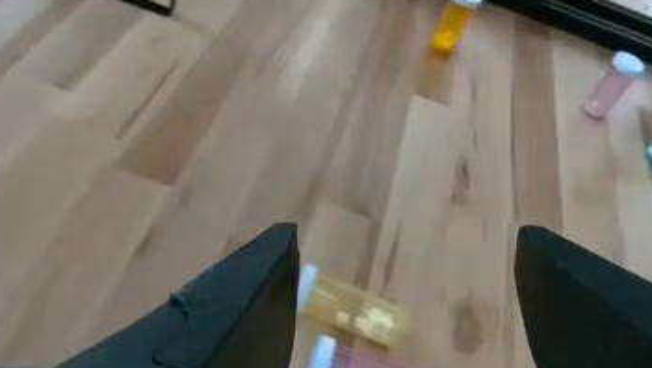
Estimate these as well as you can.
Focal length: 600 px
(1) distance camera the spot at pixel (621,71)
[a] 19.9 in
[b] 38.9 in
Solution: [a] 19.9 in
(2) How far back from the lens is the spot at pixel (166,315)?
[a] 2.8 in
[b] 1.9 in
Solution: [a] 2.8 in
(3) Which has the lower depth value, the spot at pixel (628,285) or the spot at pixel (71,201)?
[a] the spot at pixel (628,285)
[b] the spot at pixel (71,201)
Solution: [a] the spot at pixel (628,285)
(4) What's the range from the camera to the spot at pixel (632,73)?
[a] 40.4 in
[b] 19.8 in
Solution: [b] 19.8 in
(5) What is the distance between the camera and the spot at pixel (179,47)?
[a] 9.0 in
[b] 18.2 in
Solution: [b] 18.2 in
(6) Estimate the camera's range to the spot at pixel (515,105).
[a] 20.6 in
[b] 8.3 in
[c] 13.1 in
Solution: [a] 20.6 in
